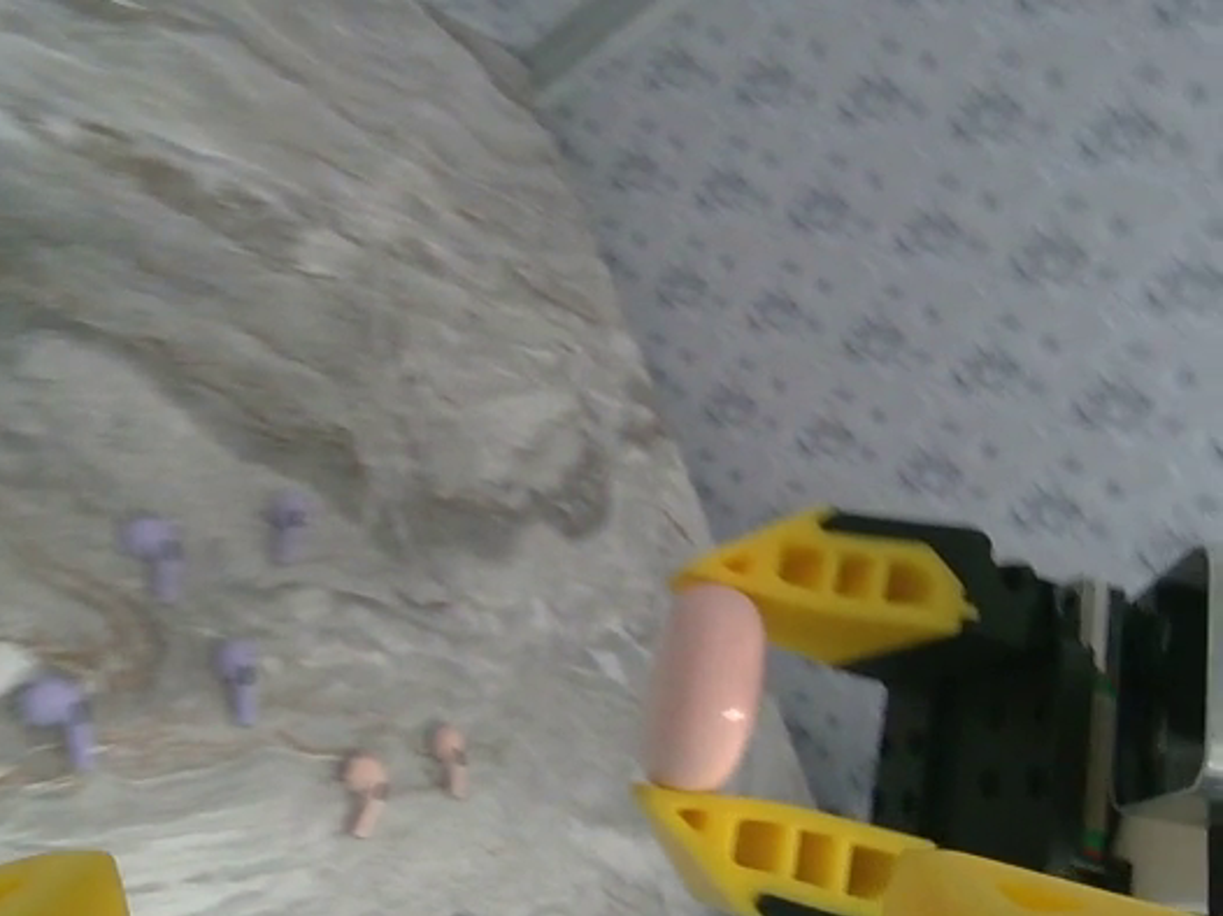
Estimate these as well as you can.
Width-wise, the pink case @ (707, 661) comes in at 2 cm.
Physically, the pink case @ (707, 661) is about 5 cm in length.
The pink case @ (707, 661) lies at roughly 20 cm from the camera.
